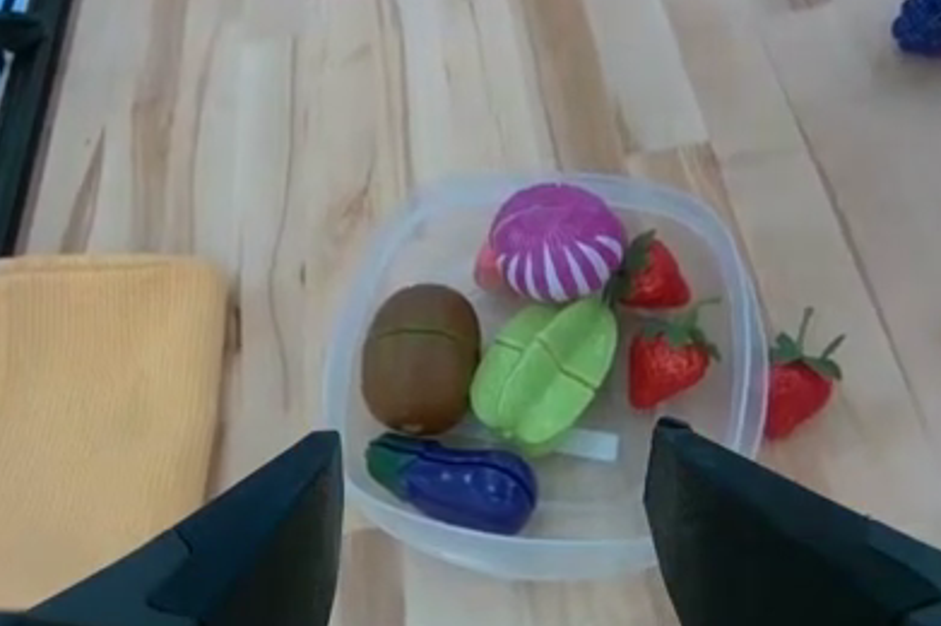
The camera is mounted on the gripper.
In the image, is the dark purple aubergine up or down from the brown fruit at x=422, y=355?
Down
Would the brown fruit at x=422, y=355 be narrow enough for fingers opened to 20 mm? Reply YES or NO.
NO
